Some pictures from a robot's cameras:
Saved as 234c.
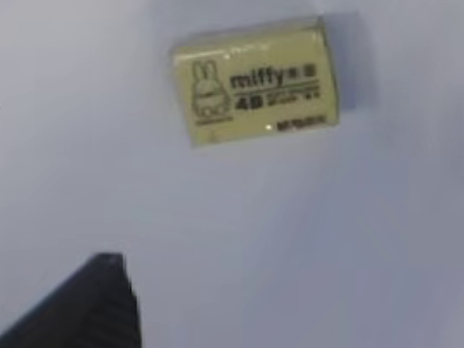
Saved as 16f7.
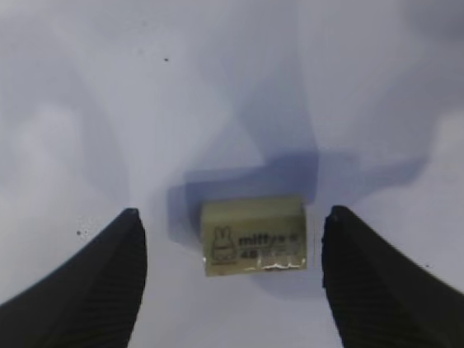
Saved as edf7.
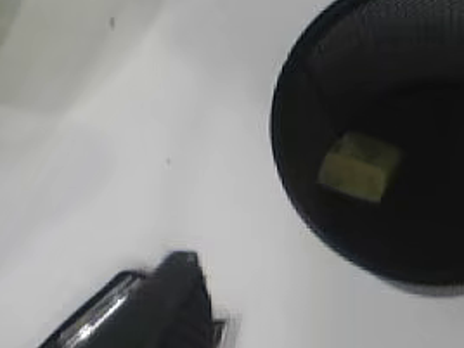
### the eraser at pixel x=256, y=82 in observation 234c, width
About 2.3 centimeters across.

